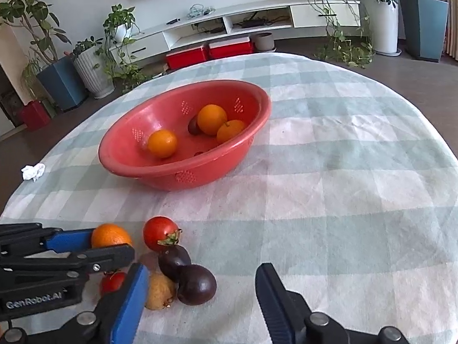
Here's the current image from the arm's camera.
Estimate, in the real 3D scene, the distance from the dark plum near 197,286 to the white tissue near 29,173. No need to be exact. 17 in.
What width must the gripper clear to close on the dark plum near 197,286? No need to be exact. 1 in.
From the camera's point of view, is the red bowl or the white tissue farther away? The white tissue.
